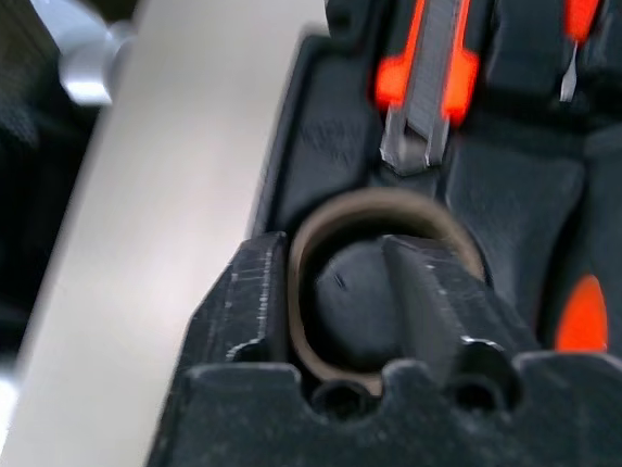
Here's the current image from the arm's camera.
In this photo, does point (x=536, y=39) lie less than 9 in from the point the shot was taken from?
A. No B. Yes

B

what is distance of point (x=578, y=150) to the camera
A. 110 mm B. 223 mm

A

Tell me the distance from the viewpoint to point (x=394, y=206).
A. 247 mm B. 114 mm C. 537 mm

B

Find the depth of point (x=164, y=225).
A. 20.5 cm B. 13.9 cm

B

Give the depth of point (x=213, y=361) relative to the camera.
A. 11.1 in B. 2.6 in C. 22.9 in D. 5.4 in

B

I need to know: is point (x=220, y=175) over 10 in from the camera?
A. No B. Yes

A

